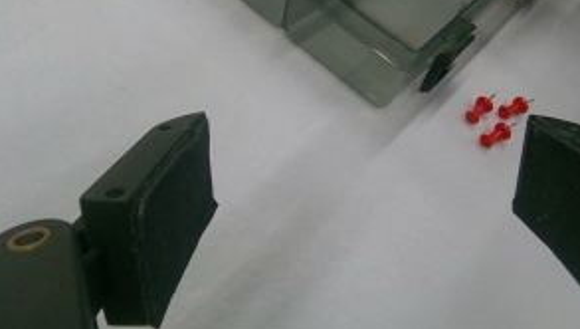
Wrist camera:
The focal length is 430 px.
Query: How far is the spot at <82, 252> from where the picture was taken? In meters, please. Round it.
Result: It's roughly 0.07m from the lens.
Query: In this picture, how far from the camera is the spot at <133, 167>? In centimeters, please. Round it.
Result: Approximately 8cm.
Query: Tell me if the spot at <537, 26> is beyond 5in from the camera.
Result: yep
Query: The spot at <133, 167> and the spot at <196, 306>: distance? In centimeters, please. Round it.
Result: Best guess: 9cm.
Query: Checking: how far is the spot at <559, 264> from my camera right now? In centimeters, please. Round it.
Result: 17cm, roughly.
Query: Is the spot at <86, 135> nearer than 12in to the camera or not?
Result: yep
